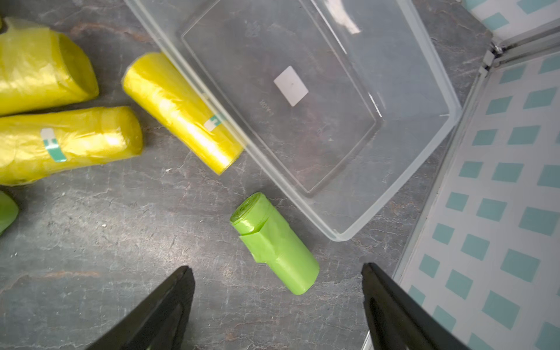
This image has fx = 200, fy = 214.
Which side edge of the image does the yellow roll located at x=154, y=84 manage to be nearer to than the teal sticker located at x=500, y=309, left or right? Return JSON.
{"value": "left"}
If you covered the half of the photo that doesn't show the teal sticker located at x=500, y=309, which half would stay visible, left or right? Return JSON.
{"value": "right"}
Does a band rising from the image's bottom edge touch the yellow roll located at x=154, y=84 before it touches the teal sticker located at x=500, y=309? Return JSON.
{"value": "no"}
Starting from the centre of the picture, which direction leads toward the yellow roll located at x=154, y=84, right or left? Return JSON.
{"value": "left"}
